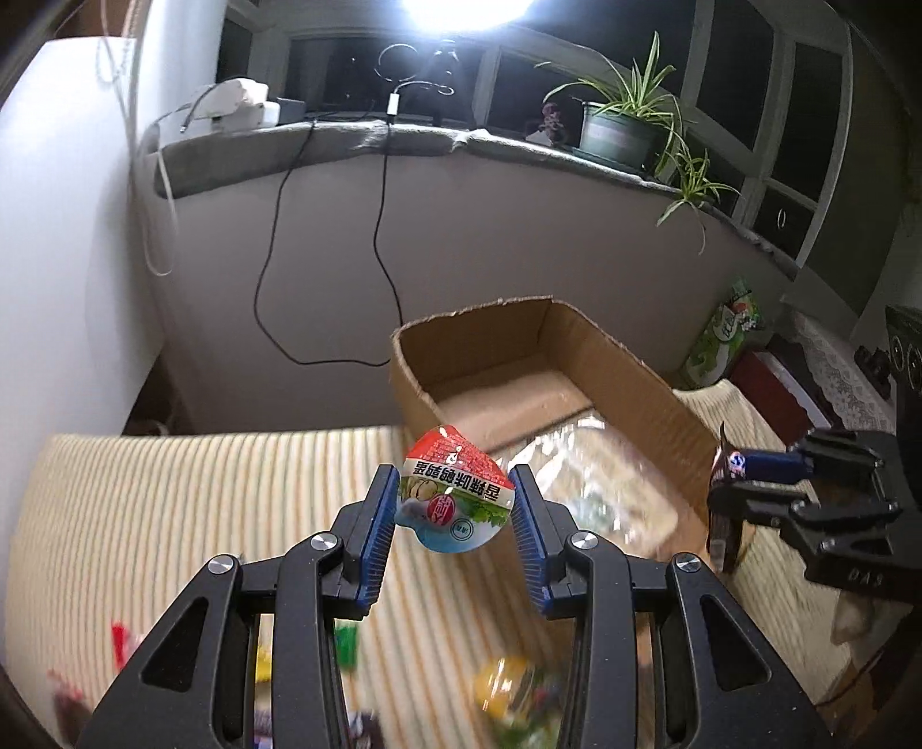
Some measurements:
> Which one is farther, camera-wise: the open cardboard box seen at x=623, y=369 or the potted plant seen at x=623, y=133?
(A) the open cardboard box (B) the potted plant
(B) the potted plant
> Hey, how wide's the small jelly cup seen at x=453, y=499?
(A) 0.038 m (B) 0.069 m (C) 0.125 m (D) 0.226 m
(A) 0.038 m
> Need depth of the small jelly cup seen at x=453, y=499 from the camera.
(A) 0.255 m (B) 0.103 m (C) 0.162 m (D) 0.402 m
(B) 0.103 m
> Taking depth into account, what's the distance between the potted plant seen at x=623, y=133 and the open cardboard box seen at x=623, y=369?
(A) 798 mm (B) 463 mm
(B) 463 mm
